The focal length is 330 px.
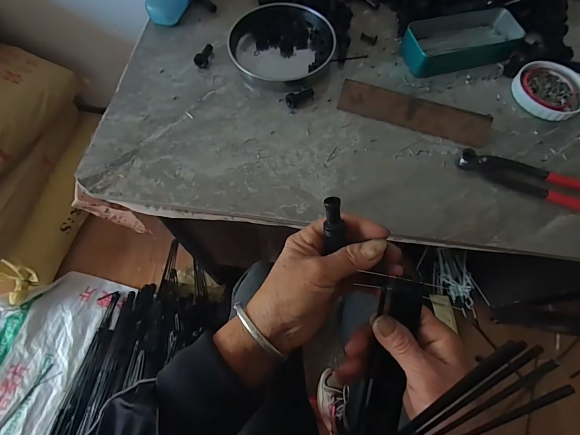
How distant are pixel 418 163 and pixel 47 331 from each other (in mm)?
1237

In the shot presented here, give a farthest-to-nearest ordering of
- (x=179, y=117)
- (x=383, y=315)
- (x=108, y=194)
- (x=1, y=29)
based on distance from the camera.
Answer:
(x=1, y=29) > (x=179, y=117) > (x=108, y=194) > (x=383, y=315)

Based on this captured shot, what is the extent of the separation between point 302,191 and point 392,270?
139 mm

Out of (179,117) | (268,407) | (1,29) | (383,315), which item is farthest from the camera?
(1,29)

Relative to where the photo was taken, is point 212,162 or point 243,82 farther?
point 243,82

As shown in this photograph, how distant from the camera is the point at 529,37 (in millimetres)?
476

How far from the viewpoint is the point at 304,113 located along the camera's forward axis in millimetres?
416

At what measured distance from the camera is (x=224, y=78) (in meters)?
0.44

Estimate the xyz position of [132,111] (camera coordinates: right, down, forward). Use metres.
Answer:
(-0.203, -0.136, 0.415)

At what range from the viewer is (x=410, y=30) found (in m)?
0.43

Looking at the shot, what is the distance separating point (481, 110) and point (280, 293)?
14.73 inches

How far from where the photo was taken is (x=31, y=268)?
1021 mm

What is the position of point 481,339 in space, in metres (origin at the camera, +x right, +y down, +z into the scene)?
(0.630, 0.401, 1.082)

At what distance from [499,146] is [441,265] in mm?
804

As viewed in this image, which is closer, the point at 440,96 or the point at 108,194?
the point at 108,194

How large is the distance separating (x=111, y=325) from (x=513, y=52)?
1.22 meters

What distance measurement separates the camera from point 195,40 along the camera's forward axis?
469mm

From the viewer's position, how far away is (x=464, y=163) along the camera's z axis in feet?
1.23

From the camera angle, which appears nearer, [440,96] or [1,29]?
[440,96]

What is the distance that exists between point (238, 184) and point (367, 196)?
5.80 inches

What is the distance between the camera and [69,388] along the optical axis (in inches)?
39.40

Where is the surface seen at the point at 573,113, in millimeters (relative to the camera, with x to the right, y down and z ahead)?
(369, -136, 419)

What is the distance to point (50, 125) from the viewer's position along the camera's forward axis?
996 mm
